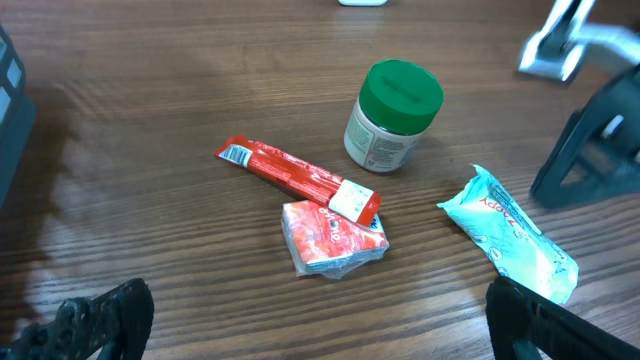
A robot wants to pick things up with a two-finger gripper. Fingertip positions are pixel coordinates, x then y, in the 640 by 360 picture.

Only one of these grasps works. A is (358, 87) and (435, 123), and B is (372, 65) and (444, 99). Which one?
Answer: A

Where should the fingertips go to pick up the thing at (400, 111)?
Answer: [[348, 91], [437, 133]]

